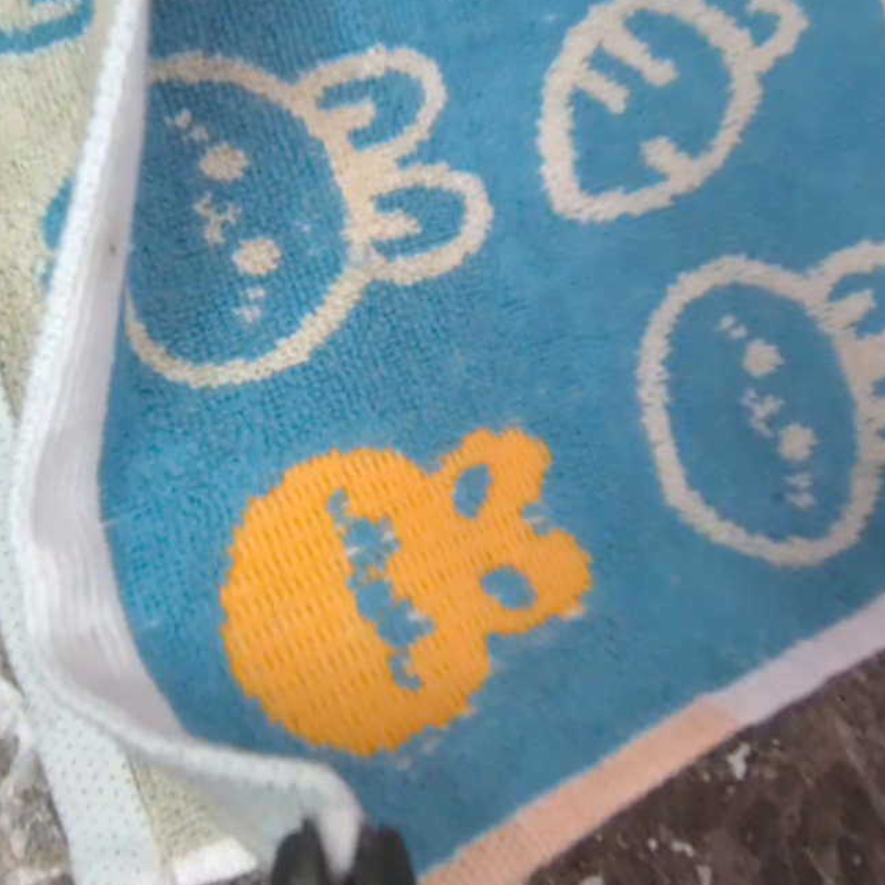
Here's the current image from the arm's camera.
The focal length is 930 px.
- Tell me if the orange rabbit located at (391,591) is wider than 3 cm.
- yes
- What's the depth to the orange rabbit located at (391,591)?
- 156 mm
